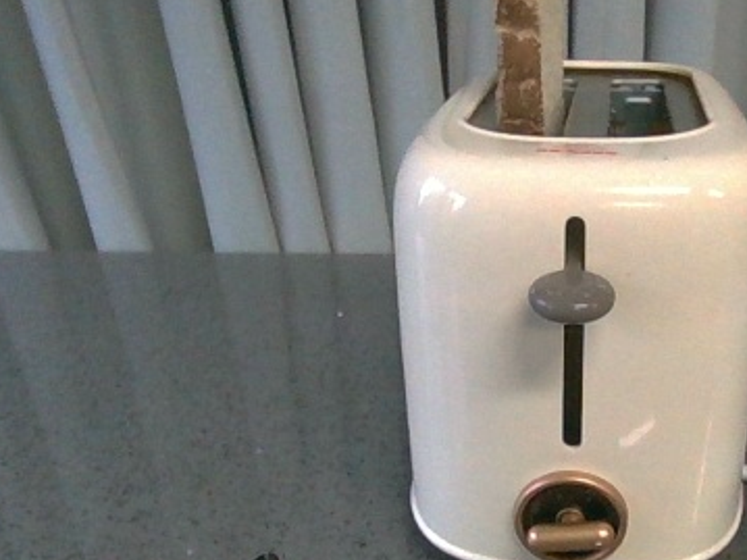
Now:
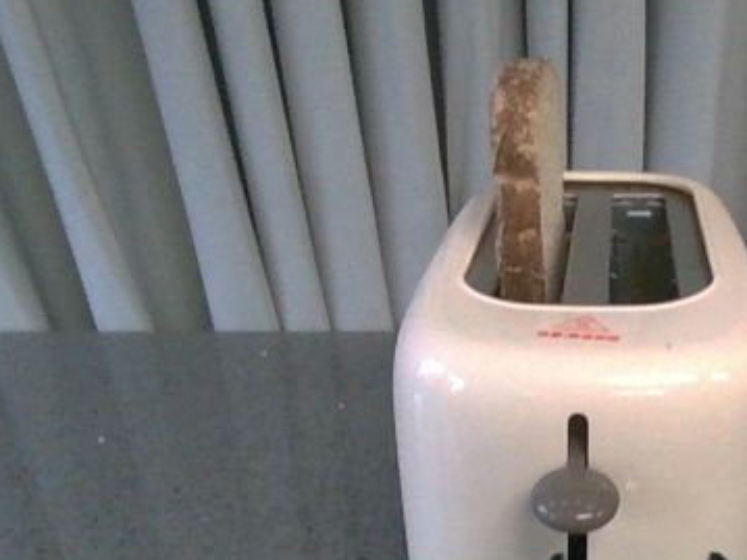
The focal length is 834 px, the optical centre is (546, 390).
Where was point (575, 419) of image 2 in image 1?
[572, 222]
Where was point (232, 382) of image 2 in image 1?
[231, 293]
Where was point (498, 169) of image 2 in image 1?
[499, 20]
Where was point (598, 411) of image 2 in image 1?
[595, 215]
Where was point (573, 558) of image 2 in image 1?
[568, 373]
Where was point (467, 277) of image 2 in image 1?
[468, 121]
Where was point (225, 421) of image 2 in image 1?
[225, 325]
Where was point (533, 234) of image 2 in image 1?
[534, 83]
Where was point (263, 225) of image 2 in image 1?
[264, 142]
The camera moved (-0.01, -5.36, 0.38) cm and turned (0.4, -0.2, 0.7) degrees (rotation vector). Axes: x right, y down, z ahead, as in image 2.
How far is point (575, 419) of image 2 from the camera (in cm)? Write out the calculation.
Same point in image 1: (572, 222)
Lens distortion: small
Without the rotation = (572, 222) rotated by (-0.4, 0.2, -0.7) degrees = (573, 228)
Shift in y = 228 - 419 = -191 px
Pixels from centre = 228 - 390 = -162 px
Depth = (focal length * move down - pixels from centre * move ahead) / shift = (834 * (-5.36) - (-162) * 0.38) / (-191) = (-4470.24 - (-61.56)) / (-191) = -4408.68 / (-191) = 23.1 cm
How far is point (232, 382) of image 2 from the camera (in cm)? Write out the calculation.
Same point in image 1: (231, 293)
Lens distortion: small
Without the rotation = (231, 293) rotated by (-0.4, 0.2, -0.7) degrees = (233, 303)
Shift in y = 303 - 382 = -79 px
Pixels from centre = 303 - 390 = -87 px
Depth = (focal length * move down - pixels from centre * move ahead) / shift = (834 * (-5.36) - (-87) * 0.38) / (-79) = (-4470.24 - (-33.06)) / (-79) = -4437.18 / (-79) = 56.2 cm
